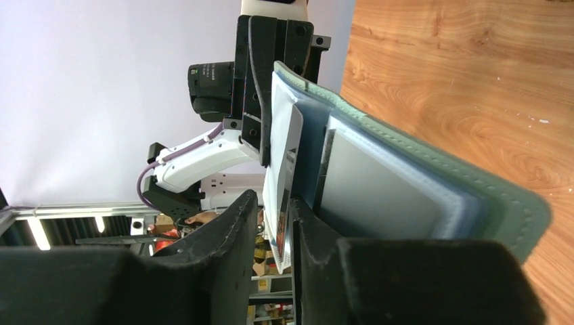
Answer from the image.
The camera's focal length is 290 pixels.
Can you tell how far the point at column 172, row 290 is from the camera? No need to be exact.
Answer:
5 centimetres
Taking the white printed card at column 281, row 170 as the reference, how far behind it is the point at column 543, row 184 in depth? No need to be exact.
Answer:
13 centimetres
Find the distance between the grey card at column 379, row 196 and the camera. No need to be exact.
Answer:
9 centimetres
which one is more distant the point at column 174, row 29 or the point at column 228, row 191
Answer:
the point at column 174, row 29
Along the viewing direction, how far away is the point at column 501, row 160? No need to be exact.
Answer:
31 centimetres
